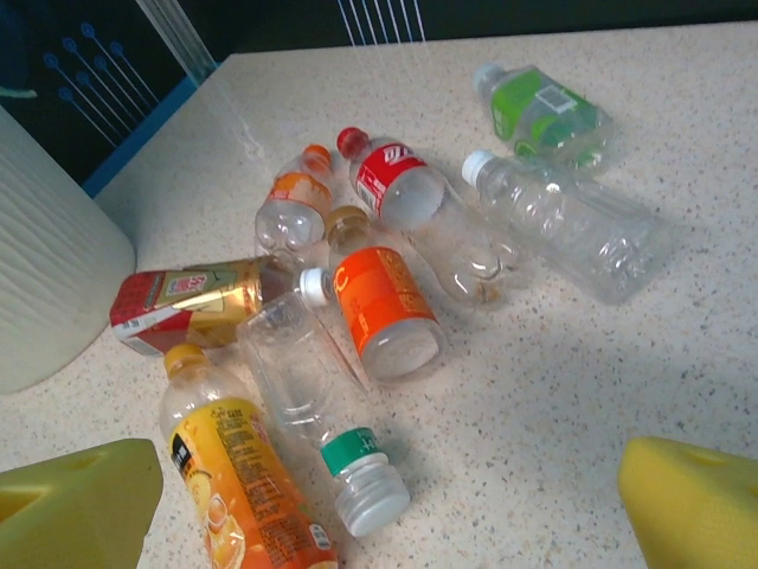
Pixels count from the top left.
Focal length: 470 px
**Question:** In the camera's view, shifting the gripper which way, left or right, would widen the sideways gap to the green-label bottle at [545, 114]?
**Answer:** left

**Question:** Should a planner that only sees the left half of the picture be able to grasp the yellow bottle at [237, 474]?
**Answer:** yes

**Question:** If the picture were reflected across its vertical centre line, is the green-label bottle at [545, 114] then to the left or right of the orange-label bottle at [379, 302]?
**Answer:** left

**Question:** Which is nearer to bumping into the bottom border of the picture: the orange-label bottle at [379, 302] or the yellow bottle at [237, 474]?
**Answer:** the yellow bottle

**Question:** Reading this image like a line of Arabic text, which would you reach first, the yellow bottle at [237, 474] or the red-label bottle at [397, 190]?
**Answer:** the red-label bottle

